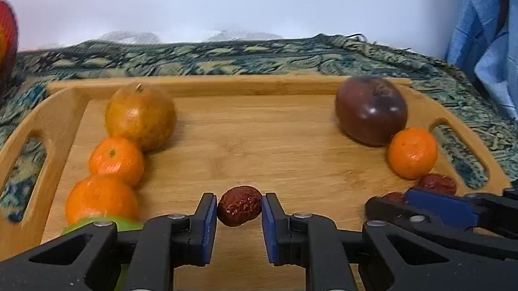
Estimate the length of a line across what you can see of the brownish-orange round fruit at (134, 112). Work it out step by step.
True size ≈ 5.3 cm
Edges: (108, 100), (174, 132)
Size in the image = √((174 − 108)² + (132 − 100)²) = 73 px
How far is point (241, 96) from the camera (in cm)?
31.6
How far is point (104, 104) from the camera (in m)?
0.291
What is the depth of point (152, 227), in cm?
9.2
